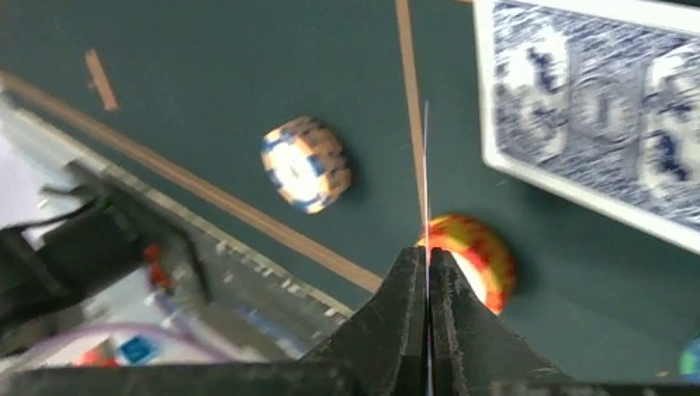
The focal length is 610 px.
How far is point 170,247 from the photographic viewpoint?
0.49m

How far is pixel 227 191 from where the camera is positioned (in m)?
0.38

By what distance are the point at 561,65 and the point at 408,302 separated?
0.09m

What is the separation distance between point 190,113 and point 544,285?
0.747 ft

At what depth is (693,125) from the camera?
138 millimetres

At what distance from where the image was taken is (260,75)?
0.28m

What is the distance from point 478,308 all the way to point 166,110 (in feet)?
1.03

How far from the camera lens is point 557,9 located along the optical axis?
15.3 centimetres

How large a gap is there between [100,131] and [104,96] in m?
0.06

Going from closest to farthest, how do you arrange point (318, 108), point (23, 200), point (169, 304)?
point (318, 108) → point (169, 304) → point (23, 200)

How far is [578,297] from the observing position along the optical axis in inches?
8.06

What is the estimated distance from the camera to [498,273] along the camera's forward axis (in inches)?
8.35

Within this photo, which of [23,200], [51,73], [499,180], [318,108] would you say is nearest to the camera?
[499,180]

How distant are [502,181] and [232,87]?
15.8cm

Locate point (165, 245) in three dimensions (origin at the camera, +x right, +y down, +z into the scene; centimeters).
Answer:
(-14.1, 3.6, 49.9)

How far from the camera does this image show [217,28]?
0.29 m

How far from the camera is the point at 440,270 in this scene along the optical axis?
126 millimetres

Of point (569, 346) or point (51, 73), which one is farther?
point (51, 73)

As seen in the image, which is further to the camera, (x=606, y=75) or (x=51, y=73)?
(x=51, y=73)

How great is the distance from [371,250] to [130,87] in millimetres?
207

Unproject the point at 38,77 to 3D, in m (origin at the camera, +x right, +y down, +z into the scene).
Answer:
(-0.254, -0.100, 0.539)

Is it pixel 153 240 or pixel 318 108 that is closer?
pixel 318 108

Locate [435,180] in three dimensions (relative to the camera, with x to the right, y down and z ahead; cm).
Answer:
(3.3, -0.7, 23.0)
